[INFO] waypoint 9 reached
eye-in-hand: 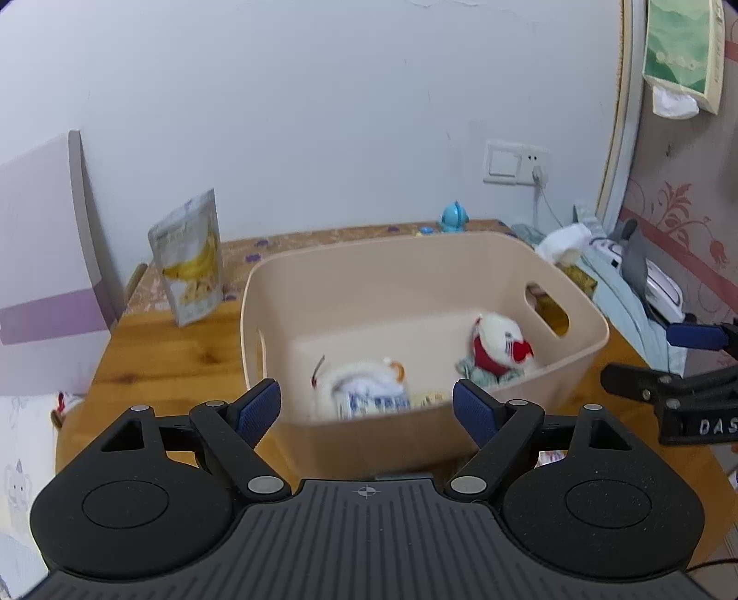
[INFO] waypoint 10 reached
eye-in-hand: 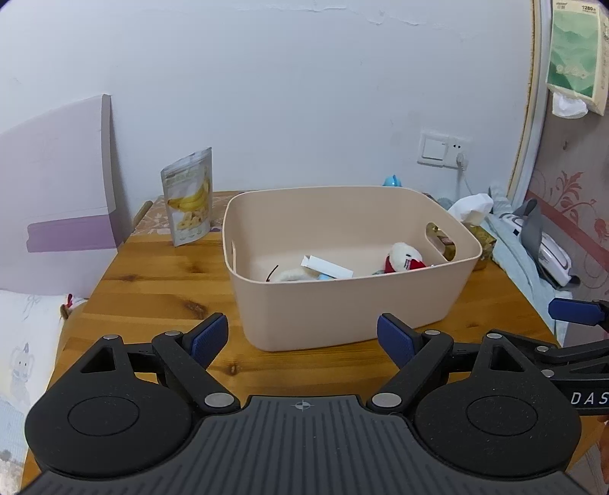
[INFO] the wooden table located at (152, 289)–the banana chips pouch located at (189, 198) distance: 16.7 cm
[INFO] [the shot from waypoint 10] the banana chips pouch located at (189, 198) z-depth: 45.1 cm
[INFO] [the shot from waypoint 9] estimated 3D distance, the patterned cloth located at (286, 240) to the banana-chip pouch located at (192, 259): 23.7 cm
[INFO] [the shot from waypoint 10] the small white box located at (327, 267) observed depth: 33.5 cm
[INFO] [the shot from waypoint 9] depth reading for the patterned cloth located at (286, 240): 60.8 cm
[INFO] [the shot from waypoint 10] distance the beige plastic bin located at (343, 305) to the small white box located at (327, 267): 8.2 cm
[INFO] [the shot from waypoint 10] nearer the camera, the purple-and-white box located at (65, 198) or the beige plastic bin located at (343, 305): The beige plastic bin
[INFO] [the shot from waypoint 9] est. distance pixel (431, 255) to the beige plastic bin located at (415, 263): 2.0 cm
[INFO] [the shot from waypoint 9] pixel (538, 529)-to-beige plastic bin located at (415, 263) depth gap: 33.0 cm
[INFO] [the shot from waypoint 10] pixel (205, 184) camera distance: 47.9 cm
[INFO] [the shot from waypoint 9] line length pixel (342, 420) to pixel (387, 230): 51.1 cm
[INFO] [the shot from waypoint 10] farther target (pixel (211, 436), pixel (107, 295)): Pixel (107, 295)
